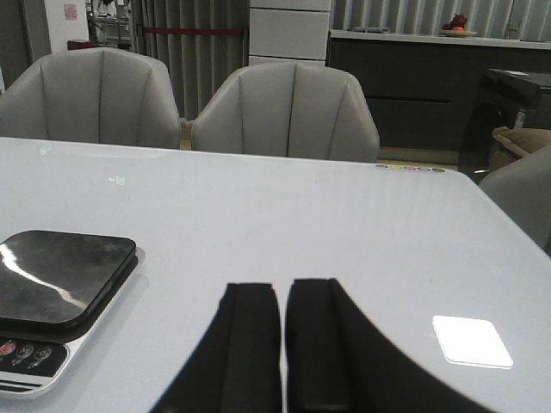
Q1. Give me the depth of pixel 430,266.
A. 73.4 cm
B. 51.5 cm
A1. B

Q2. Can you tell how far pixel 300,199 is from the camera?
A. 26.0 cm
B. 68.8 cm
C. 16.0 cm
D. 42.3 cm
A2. B

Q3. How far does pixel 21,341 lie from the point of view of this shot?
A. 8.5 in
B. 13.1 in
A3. B

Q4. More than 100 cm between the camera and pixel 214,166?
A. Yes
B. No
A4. B

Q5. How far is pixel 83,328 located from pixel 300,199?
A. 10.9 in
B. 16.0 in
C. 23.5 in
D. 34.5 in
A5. B

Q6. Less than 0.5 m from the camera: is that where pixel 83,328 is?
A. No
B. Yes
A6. B

